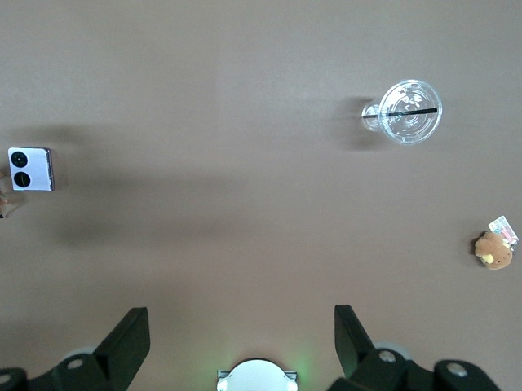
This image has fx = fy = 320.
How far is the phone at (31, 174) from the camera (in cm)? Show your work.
Physical size ≈ 8.5 cm
Endpoints: (31, 147), (31, 190)
Apparent size = 190 - 147 = 43 px
Depth = focal length · physical size / apparent size = 320 · 8.5 / 43 = 63.3 cm
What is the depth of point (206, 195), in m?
0.646
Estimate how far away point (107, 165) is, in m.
0.632
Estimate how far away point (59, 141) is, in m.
0.620
